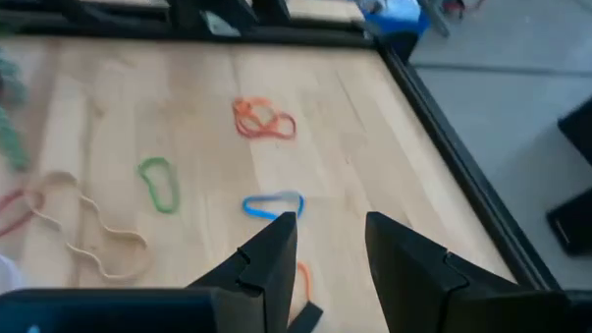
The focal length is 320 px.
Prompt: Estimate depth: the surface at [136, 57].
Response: 18.4 inches

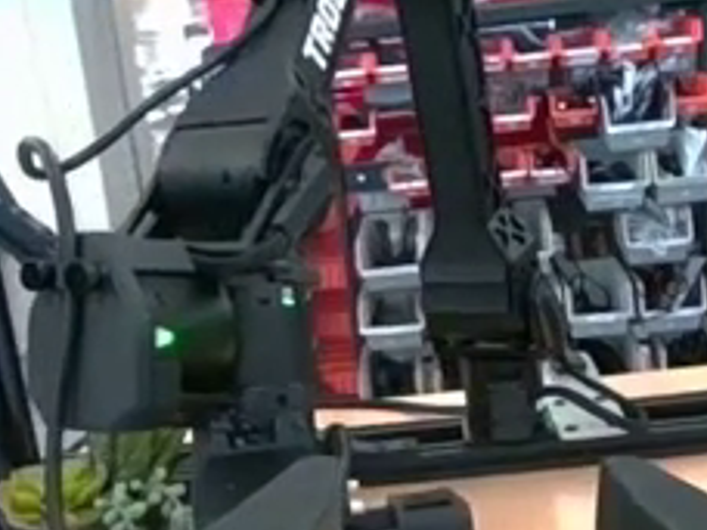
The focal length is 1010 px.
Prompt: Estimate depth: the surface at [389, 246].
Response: 89.6 inches

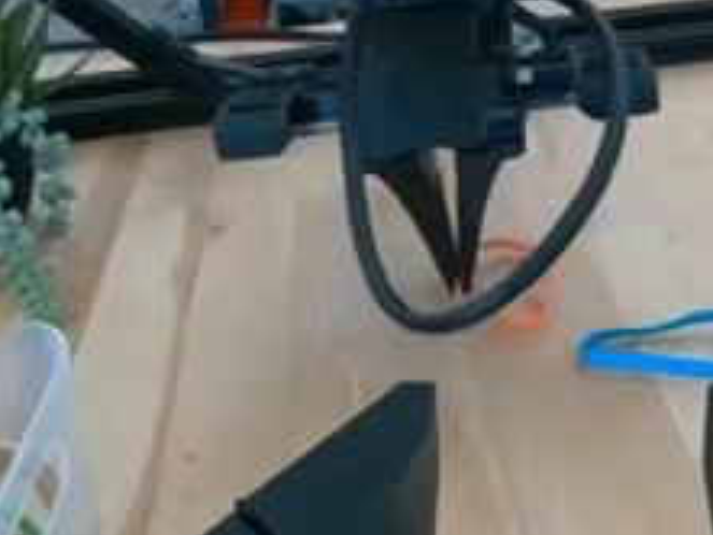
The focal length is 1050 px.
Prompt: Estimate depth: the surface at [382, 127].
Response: 14.7 inches

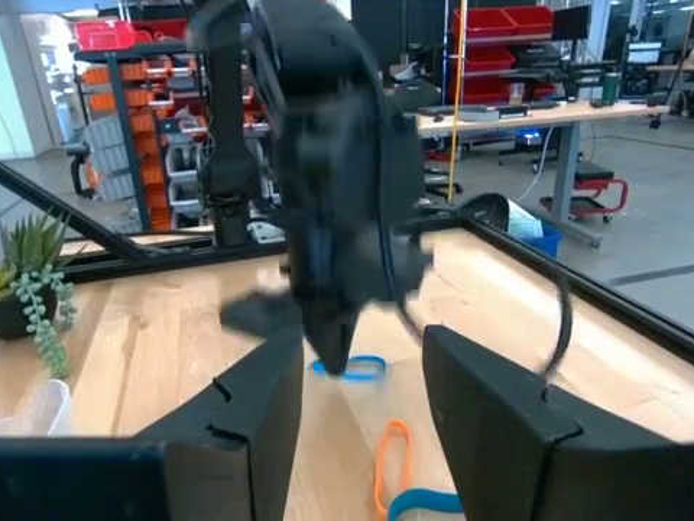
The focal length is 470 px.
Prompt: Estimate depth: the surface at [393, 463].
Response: 12.8 inches

